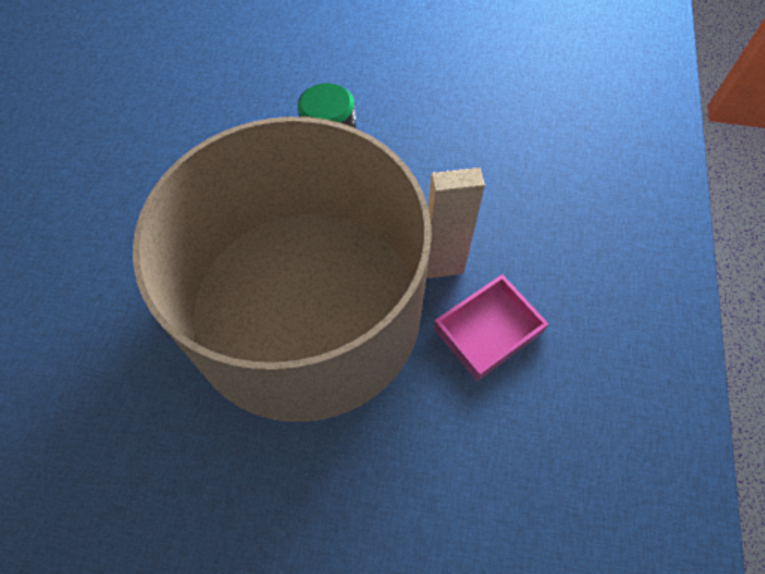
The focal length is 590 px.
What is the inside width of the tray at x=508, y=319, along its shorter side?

60 mm

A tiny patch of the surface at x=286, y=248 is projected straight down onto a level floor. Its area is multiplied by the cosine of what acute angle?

0 degrees

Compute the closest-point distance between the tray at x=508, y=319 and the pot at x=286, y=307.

14 mm

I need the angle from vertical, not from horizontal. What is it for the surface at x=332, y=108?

89 degrees

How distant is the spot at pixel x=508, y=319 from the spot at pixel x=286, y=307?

221 mm

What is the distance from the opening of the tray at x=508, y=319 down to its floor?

16 mm

